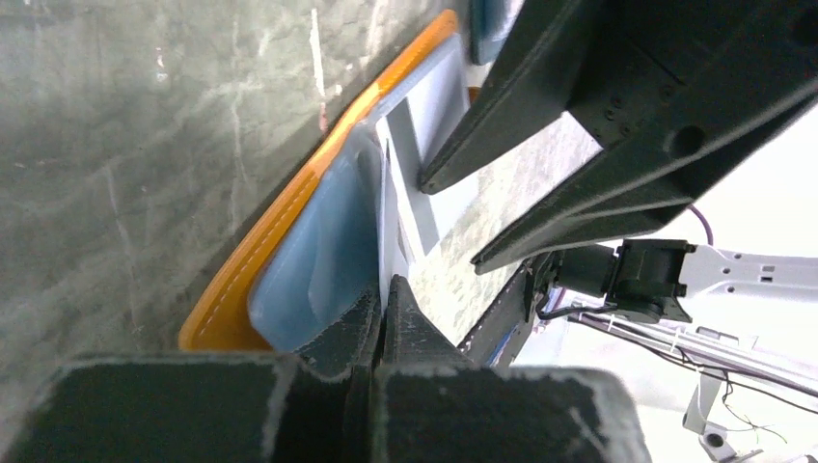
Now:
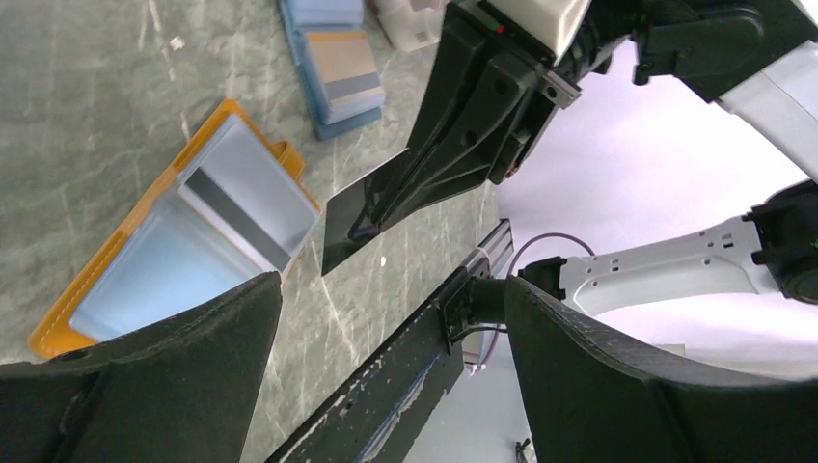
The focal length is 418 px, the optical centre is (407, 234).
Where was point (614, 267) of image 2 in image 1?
[765, 276]
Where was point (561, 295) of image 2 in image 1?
[679, 291]
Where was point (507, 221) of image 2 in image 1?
hidden
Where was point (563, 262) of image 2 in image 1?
[690, 250]
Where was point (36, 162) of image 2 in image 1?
[58, 120]
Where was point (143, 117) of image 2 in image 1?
[253, 19]
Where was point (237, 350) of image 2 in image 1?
on the gripper
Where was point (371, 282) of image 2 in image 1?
hidden
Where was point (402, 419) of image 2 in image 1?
hidden
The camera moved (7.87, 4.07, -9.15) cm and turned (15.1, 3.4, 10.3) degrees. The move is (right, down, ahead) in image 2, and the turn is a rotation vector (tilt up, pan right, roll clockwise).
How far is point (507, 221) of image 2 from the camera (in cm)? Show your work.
In image 1: hidden, so can't triangulate
Estimated depth ≈ 83.0 cm
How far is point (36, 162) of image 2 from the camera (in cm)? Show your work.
In image 1: (58, 120)
Lens distortion: small
With the camera's turn undone = (58, 120) rotated by (-15.1, -3.4, -10.3) degrees = (15, 297)
Shift in y = 297 - 162 = 135 px
Pixels from centre = 297 - 234 = 63 px
Depth = (focal length × move down - pixels from centre × move ahead) / shift = (418 × 4.07 - 63 × (-9.15)) / 135 = (1701.26 - (-576.45)) / 135 = 2277.71 / 135 = 16.9 cm
